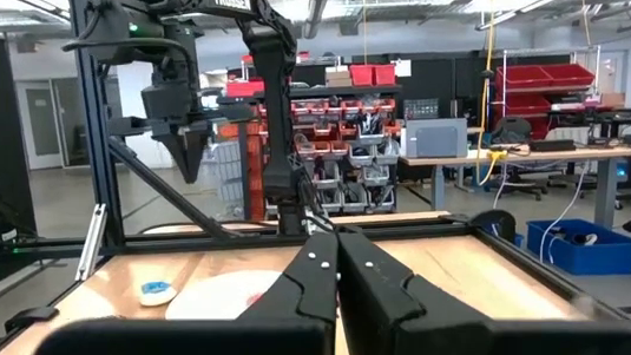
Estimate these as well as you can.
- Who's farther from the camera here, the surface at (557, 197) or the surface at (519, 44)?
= surface at (519, 44)
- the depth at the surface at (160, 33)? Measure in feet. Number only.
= 1.5
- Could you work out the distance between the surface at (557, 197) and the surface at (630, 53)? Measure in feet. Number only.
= 8.2
